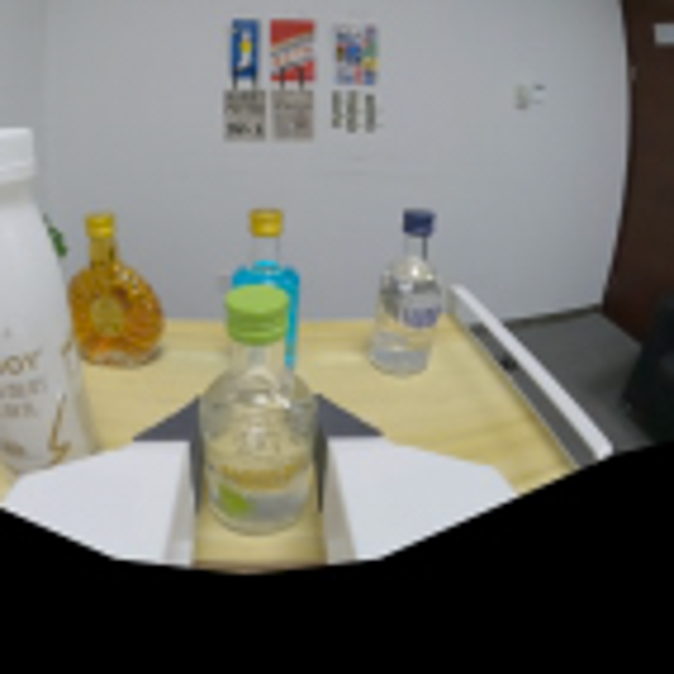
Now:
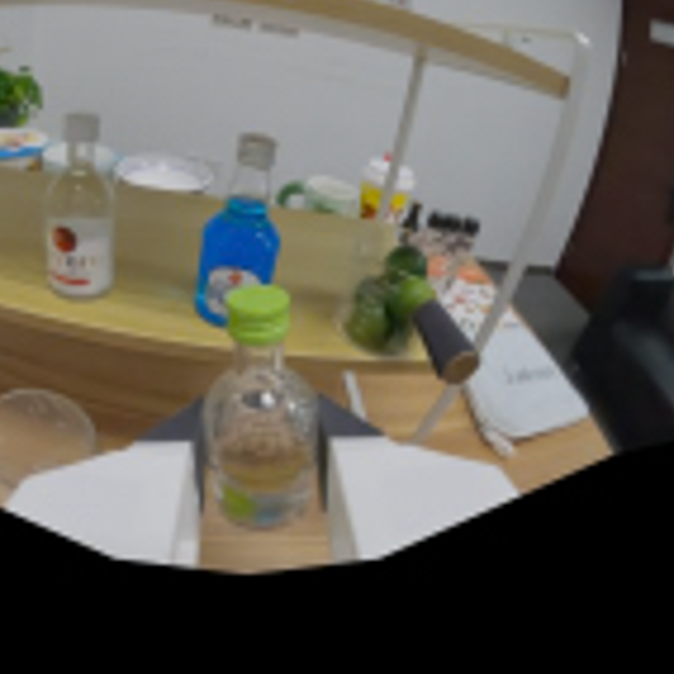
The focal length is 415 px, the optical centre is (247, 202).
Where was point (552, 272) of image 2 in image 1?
[599, 309]
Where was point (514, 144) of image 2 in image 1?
[545, 196]
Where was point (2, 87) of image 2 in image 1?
hidden
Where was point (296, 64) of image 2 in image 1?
[316, 166]
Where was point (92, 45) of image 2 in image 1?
[109, 173]
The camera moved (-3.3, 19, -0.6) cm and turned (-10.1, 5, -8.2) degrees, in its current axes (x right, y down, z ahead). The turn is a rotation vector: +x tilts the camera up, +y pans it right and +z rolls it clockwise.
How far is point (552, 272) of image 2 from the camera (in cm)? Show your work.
Same point in image 1: (599, 309)
Lens distortion: too large to triangulate
Depth ≈ 241.5 cm
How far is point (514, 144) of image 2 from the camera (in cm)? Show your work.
Same point in image 1: (545, 196)
Lens distortion: too large to triangulate
Depth ≈ 205.2 cm
